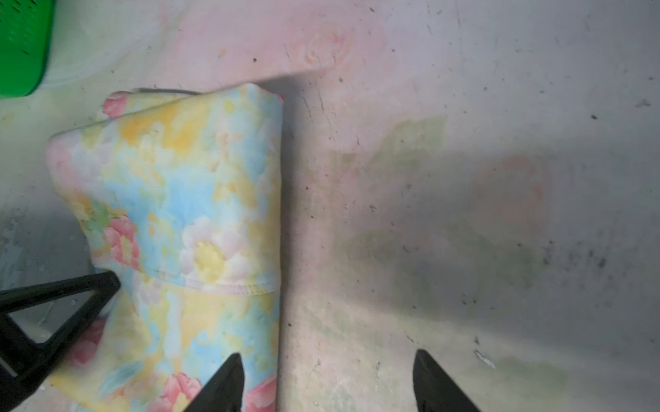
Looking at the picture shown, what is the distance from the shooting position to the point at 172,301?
0.17 meters

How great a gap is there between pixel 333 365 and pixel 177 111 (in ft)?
0.58

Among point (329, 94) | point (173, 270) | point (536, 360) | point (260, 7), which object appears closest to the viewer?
point (536, 360)

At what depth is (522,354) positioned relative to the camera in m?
0.14

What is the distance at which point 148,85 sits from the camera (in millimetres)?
237

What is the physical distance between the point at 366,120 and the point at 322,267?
9.6cm

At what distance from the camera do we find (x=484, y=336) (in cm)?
14.2

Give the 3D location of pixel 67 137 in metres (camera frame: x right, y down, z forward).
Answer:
(-0.192, -0.047, 0.187)

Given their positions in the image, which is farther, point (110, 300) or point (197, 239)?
point (110, 300)

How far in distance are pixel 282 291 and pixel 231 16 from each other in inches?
8.39

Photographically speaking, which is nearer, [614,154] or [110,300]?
[614,154]

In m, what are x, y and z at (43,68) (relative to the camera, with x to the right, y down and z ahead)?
(-0.314, -0.141, 0.283)

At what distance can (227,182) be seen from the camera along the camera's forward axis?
0.14 m

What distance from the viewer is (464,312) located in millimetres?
146

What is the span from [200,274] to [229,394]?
0.09 m

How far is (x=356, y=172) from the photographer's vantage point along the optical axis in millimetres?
173

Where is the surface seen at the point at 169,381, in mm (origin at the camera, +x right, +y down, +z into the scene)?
(-112, 115, 173)

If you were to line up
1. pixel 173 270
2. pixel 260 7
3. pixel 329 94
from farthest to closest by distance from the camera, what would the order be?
pixel 260 7 → pixel 329 94 → pixel 173 270

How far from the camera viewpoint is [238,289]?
14.4 centimetres

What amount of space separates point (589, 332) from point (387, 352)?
0.10 meters

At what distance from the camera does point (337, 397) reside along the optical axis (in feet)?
0.52

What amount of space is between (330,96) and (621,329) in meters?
0.20

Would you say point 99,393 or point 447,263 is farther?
point 99,393
